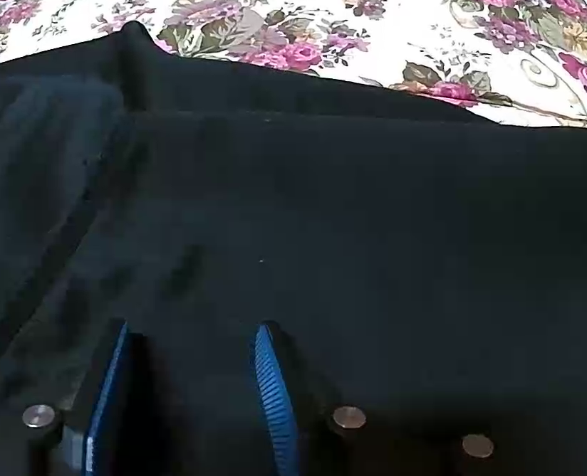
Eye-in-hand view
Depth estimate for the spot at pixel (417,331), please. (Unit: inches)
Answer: 5.5
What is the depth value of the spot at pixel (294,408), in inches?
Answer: 3.3
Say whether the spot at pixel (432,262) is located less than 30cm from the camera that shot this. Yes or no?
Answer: Yes
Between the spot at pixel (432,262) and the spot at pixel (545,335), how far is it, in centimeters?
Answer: 5.2
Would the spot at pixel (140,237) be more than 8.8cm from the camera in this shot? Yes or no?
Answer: Yes
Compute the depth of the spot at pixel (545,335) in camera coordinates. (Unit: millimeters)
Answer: 137
